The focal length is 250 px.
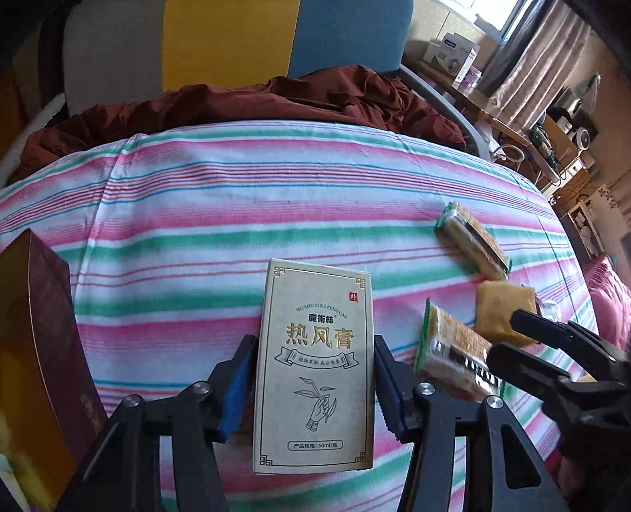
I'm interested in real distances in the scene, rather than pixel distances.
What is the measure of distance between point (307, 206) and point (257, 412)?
160mm

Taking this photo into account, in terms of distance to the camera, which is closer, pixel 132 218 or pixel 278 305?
pixel 278 305

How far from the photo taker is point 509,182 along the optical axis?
1.224 ft

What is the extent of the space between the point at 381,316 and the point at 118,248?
20.7cm

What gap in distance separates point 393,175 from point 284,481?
291mm

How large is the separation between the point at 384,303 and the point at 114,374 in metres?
0.197

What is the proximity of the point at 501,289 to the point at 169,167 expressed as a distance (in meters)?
0.326

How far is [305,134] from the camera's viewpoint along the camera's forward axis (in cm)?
25.2

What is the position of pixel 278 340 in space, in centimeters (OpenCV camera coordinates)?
(-1.4, 3.3, 9.1)

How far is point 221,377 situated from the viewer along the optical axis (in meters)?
0.078

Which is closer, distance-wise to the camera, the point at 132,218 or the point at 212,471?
the point at 212,471

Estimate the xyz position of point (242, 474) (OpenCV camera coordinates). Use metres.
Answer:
(-0.042, 0.125, 0.094)

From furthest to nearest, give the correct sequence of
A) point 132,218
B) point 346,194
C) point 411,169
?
point 411,169
point 346,194
point 132,218

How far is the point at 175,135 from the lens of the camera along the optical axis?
0.209 metres

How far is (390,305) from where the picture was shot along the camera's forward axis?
0.571 ft

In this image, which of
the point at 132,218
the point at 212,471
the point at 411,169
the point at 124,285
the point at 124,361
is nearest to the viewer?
the point at 212,471

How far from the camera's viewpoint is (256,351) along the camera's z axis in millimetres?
102

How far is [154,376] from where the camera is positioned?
11.1 cm

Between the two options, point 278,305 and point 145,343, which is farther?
point 145,343

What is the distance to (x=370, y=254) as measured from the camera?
19.2 centimetres

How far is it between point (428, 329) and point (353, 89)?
413mm

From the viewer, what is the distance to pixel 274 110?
260 millimetres

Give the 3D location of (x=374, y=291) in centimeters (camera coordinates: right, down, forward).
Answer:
(4.4, 2.6, 17.7)
